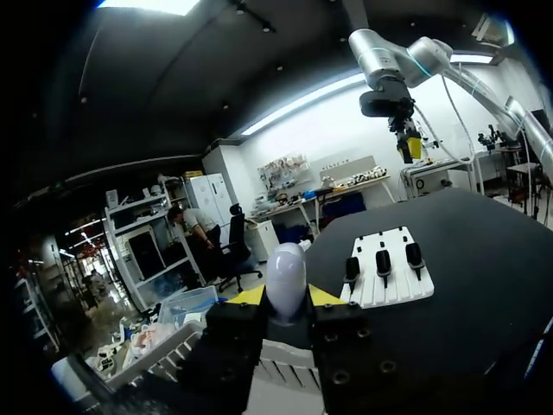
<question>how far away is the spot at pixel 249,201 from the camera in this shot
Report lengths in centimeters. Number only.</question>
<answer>388.8</answer>
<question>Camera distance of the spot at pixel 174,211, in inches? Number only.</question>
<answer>93.4</answer>
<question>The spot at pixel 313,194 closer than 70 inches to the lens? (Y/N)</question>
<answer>N.</answer>
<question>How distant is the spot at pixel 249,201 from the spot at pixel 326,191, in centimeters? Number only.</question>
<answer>180.4</answer>
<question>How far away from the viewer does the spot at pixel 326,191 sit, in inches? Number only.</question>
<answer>110.7</answer>
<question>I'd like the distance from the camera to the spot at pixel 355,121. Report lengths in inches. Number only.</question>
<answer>108.8</answer>
